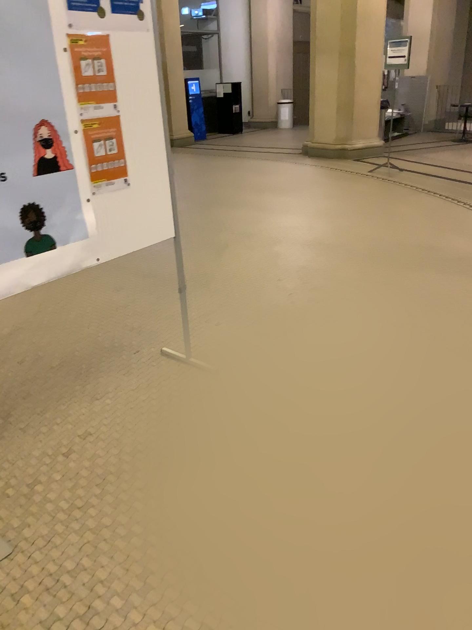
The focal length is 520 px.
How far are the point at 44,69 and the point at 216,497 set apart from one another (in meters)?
1.70

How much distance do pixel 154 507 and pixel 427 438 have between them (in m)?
1.17

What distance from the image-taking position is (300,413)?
244cm

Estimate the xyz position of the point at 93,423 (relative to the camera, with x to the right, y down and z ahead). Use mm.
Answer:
(-660, 537, 2432)

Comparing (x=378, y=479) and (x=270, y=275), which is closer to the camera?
(x=378, y=479)

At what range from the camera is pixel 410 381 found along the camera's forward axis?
8.70 feet

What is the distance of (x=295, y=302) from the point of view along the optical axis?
11.9 ft

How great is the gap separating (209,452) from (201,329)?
3.89 ft

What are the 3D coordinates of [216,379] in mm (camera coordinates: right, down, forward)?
(-98, 373, 2744)

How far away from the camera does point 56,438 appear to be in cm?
234

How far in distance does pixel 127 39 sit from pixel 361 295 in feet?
7.48

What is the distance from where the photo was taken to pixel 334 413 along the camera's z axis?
2434 mm

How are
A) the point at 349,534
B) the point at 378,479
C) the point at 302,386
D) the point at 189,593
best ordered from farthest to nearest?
1. the point at 302,386
2. the point at 378,479
3. the point at 349,534
4. the point at 189,593

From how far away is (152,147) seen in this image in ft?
7.82

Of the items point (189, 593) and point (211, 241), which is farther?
point (211, 241)

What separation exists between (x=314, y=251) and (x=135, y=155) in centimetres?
254

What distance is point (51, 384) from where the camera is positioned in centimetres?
278

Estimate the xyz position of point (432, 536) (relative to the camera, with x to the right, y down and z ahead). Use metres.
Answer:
(0.67, 0.77, 1.76)

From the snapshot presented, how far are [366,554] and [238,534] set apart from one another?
1.42 feet

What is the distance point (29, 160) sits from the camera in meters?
1.90

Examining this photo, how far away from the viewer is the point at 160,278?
4199 millimetres

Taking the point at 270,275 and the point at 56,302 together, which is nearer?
the point at 56,302

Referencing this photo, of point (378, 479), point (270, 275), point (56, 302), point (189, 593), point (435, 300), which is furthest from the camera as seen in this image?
point (270, 275)
